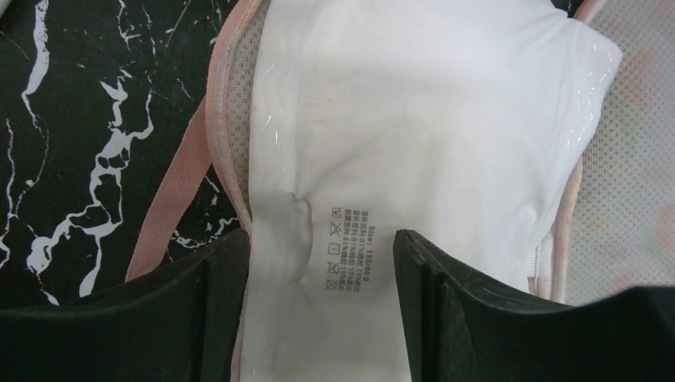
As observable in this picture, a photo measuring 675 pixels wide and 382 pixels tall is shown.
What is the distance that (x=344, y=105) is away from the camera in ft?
0.469

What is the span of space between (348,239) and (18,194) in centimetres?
17.1

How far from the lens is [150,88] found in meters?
0.178

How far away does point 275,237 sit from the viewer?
0.508 ft

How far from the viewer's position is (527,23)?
0.150 meters

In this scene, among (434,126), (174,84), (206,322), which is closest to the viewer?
(206,322)

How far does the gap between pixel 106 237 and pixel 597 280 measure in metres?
0.275

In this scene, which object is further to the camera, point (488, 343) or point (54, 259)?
point (54, 259)

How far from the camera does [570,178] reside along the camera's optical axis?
0.180 meters

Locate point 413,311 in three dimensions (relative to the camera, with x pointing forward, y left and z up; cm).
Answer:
(11.6, -2.5, -4.0)

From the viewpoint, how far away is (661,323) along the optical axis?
0.109 feet

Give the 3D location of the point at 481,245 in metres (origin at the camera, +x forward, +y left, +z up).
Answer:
(0.156, -0.064, -0.024)

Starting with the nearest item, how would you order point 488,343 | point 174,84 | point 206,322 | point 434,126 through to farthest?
point 488,343 < point 206,322 < point 434,126 < point 174,84

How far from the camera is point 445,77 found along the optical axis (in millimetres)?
142

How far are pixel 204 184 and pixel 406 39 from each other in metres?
0.122

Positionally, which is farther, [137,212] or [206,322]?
[137,212]

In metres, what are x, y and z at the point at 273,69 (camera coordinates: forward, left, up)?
(0.144, 0.026, 0.049)

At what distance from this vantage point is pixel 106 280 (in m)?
0.189

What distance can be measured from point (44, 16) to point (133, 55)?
4.3 centimetres

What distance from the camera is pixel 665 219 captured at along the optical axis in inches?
7.86

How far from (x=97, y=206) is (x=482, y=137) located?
0.192 metres

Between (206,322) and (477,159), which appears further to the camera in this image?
(477,159)

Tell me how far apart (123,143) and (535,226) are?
0.209 meters
